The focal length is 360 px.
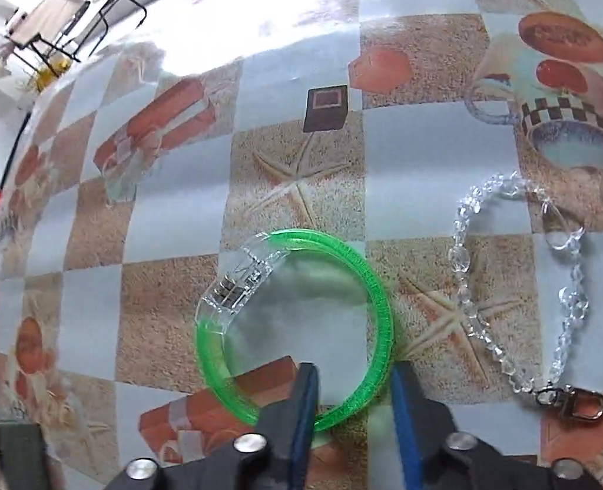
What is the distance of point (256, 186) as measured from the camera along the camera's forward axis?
0.544ft

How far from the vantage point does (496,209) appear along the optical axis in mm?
125

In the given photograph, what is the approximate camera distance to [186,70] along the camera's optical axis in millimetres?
210

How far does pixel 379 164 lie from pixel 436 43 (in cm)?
7.6

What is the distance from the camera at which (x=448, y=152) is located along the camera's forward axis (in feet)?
0.453

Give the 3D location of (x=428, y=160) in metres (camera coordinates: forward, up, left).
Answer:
(0.140, 0.036, -0.051)

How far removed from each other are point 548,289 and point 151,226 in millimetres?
188

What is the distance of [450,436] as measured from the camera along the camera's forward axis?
71 millimetres

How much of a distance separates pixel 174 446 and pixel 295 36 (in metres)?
0.221

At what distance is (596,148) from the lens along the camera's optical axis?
0.115 m

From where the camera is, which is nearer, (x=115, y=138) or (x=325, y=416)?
(x=325, y=416)

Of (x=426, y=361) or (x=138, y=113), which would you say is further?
(x=138, y=113)

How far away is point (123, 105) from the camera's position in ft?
0.747

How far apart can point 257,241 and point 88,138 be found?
185 mm

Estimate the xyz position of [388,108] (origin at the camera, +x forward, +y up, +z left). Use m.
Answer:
(0.152, 0.062, -0.037)

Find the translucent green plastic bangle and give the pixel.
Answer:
(298,322)

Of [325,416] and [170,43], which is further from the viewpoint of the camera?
[170,43]

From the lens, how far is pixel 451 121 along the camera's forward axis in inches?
5.54
